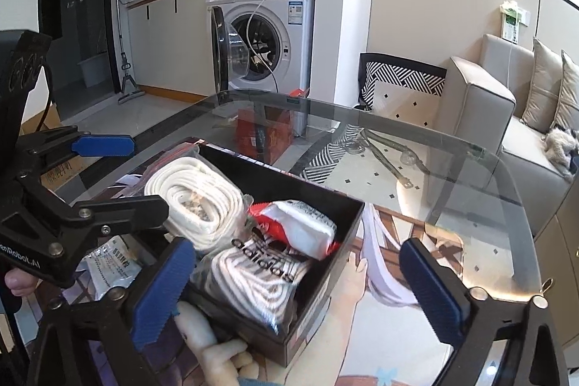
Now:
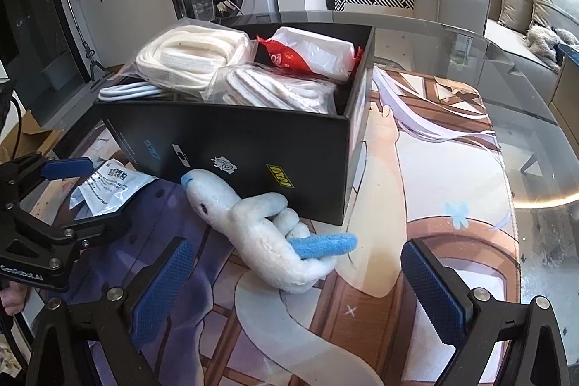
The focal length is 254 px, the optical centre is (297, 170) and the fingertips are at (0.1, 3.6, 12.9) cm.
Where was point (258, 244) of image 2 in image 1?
[215, 381]
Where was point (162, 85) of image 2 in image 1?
[163, 225]
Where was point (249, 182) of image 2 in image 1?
[222, 324]
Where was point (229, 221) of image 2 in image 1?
[200, 356]
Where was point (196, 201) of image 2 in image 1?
[180, 329]
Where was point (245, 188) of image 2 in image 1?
[220, 325]
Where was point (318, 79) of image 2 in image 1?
[293, 260]
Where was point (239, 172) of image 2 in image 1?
[215, 317]
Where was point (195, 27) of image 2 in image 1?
[202, 165]
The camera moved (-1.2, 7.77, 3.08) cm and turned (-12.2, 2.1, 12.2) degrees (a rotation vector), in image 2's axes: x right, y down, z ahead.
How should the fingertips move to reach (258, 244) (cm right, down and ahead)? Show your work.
Match in image 1: (215, 381)
Lens distortion: too large to triangulate
Depth by eye ≈ 9.9 cm
Right of the camera = (x − centre x) × depth ÷ focal length = (258 − 297) × 9.9 ÷ 254 = -1.5 cm
Down from the camera = (y − centre y) × depth ÷ focal length = (244 − 170) × 9.9 ÷ 254 = 2.9 cm
From the fingertips = (right, down, depth) − fingertips = (-1.5, 2.9, 9.9) − (0.1, 3.6, 12.9) = (-1.6, -0.7, -3.0) cm
Between the fingers? maybe
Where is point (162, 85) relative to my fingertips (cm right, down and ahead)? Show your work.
Match in image 1: (163, 225)
Lens distortion: too large to triangulate
Depth by eye ≈ 13.4 cm
Right of the camera ≈ -8.4 cm
Down from the camera ≈ -5.3 cm
From the fingertips = (right, down, depth) − fingertips = (-8.4, -5.3, 13.4) − (0.1, 3.6, 12.9) = (-8.5, -8.9, 0.5) cm
Between the fingers? no
